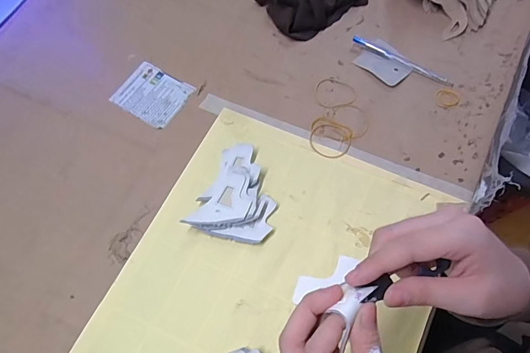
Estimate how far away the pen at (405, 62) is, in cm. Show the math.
Opposite edges: (352, 38), (448, 83)
Actual size across the view ≈ 13.8 cm
Size in the image = √((448 − 352)² + (83 − 38)²) = 106 px
Focal length ≈ 390 px
Depth = focal length × actual size ÷ size in the image = 390 × 13.8 ÷ 106 = 50.8 cm
